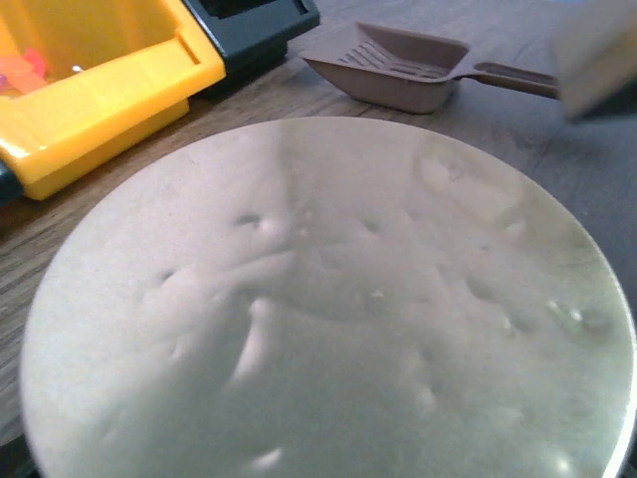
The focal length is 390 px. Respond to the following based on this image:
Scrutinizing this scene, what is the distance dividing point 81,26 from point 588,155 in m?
0.299

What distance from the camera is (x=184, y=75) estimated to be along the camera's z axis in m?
0.193

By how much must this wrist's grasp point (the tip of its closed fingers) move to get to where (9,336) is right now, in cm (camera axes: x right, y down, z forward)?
(-10.1, -0.5, 2.8)

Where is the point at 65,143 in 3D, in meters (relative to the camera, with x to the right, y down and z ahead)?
(-0.098, -0.037, 0.146)

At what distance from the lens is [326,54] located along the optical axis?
0.873 ft

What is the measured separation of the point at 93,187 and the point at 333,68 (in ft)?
0.506

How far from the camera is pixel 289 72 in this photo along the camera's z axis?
288mm

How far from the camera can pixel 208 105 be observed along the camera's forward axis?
246 mm

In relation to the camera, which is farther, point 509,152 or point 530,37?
point 530,37

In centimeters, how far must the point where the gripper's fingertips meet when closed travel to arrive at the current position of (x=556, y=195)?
15.1

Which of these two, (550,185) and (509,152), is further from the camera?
(509,152)

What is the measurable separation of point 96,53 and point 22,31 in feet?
0.209

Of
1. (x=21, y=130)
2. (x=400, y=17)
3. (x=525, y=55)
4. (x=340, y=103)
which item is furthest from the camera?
(x=400, y=17)

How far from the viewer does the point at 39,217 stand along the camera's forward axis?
0.166 metres

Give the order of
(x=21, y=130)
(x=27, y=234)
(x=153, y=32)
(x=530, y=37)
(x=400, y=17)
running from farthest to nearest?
(x=400, y=17) → (x=530, y=37) → (x=153, y=32) → (x=27, y=234) → (x=21, y=130)

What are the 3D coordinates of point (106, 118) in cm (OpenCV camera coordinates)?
(-9.0, -5.2, 16.1)

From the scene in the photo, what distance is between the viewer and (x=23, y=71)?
0.251 metres

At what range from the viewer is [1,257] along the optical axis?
0.486 feet

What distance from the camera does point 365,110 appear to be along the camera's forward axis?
243 mm

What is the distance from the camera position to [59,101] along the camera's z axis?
15.1cm

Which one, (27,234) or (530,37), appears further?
(530,37)

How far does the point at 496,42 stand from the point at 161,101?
30.7 cm

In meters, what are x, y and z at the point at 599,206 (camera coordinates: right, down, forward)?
(0.127, -0.016, 0.176)

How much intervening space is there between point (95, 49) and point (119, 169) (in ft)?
0.327

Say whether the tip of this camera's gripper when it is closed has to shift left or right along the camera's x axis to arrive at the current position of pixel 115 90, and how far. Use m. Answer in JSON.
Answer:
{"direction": "left", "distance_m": 0.091}

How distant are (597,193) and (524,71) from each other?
10.2cm
